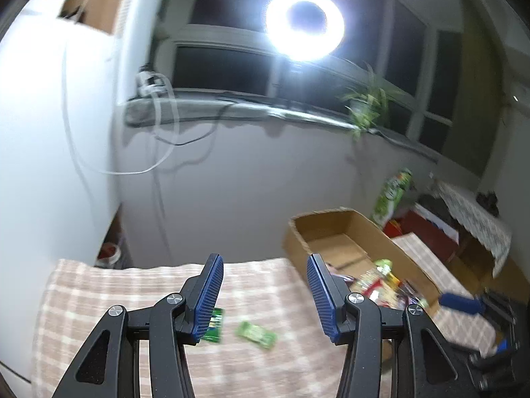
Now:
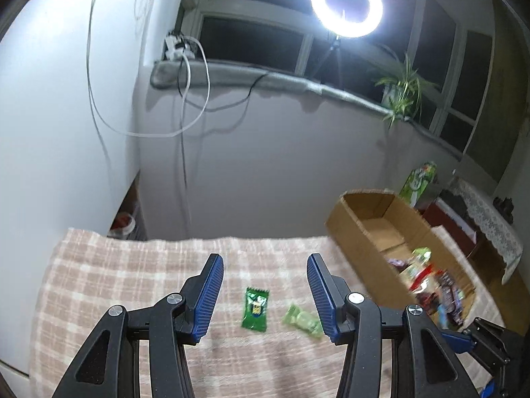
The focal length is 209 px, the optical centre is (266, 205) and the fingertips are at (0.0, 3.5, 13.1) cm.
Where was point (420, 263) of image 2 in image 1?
[373, 277]
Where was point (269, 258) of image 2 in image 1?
[226, 281]
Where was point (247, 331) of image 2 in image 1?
[205, 341]
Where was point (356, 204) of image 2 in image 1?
[312, 224]
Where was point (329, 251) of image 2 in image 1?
[285, 271]
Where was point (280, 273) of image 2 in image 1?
[236, 293]
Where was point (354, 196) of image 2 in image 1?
[307, 218]
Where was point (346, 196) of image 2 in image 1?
[296, 220]
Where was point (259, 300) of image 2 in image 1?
[215, 317]
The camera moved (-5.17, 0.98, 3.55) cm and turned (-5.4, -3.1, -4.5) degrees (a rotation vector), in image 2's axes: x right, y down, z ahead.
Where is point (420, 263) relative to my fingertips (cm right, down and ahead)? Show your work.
Same point in image 1: (373, 277)
Lens distortion: too large to triangulate
Estimated depth ~ 24.4 cm
Right of the camera ~ 23.5 cm
Down from the camera ~ 8.9 cm
Offset = (right, down, depth) - fingertips = (23.5, 8.9, 24.4) - (0.0, 3.5, 13.1) = (23.5, 5.4, 11.3) cm
If I closed now, would that point be between the fingertips? no
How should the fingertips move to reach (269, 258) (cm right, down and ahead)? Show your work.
Same point in image 1: (226, 281)
Lens distortion: too large to triangulate
Estimated depth ~ 25.3 cm
Right of the camera ~ 0.4 cm
Down from the camera ~ 6.7 cm
Offset = (right, down, depth) - fingertips = (0.4, 6.7, 25.3) - (0.0, 3.5, 13.1) = (0.4, 3.2, 12.2) cm
If I closed now, would that point be between the fingertips? no
